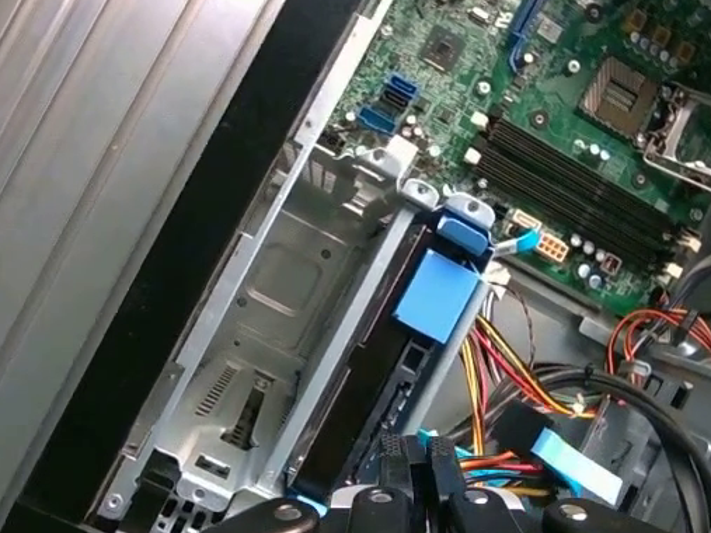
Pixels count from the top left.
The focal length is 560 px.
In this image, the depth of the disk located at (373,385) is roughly 189 mm.
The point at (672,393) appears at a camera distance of 342 mm.
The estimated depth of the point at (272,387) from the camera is 311 mm.
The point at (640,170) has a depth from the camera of 331 mm.
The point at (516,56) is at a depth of 311 mm.
